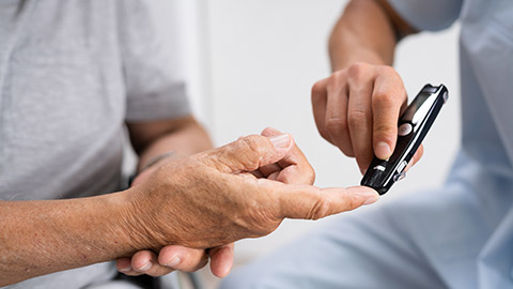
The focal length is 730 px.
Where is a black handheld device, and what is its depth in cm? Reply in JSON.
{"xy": [406, 138], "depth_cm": 52.1}
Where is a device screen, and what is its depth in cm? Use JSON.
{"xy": [415, 106], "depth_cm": 53.5}
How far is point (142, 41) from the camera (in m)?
0.72
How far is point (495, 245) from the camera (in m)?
0.63
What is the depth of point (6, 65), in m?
0.59
